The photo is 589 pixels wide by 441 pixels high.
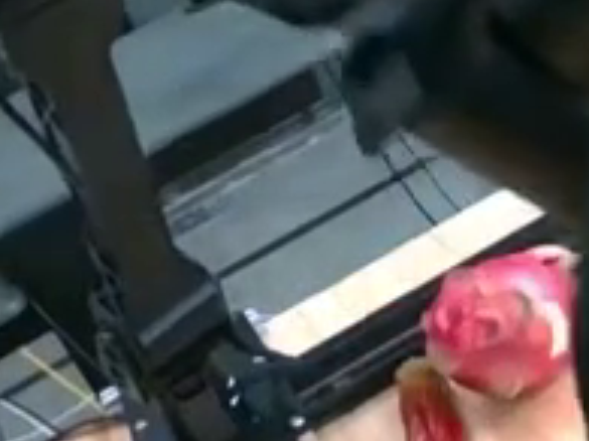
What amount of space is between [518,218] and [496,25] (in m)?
0.590

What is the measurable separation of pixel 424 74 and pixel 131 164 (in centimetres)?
33.7

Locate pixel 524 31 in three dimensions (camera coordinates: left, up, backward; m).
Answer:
(-0.056, 0.046, -0.243)

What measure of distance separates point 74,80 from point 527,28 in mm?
327

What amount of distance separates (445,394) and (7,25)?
1.157 feet

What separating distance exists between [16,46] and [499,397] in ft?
1.139

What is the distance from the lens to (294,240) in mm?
3108

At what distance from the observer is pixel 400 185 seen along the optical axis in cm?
311.7

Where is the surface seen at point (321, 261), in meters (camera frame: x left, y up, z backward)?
(-0.081, -0.124, -2.900)

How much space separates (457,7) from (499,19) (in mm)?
13

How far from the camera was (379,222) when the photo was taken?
295.9 cm

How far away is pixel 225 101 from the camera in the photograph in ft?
3.353

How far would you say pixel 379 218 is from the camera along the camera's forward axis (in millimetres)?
2971

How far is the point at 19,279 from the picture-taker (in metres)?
1.019

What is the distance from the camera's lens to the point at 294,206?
131.18 inches

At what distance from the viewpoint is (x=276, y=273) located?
9.732 ft

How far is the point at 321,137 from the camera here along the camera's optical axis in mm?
3754

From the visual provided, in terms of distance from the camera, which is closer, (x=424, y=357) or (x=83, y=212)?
(x=83, y=212)

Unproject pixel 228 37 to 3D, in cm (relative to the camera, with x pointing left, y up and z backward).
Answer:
(8.4, 22.8, -124.4)
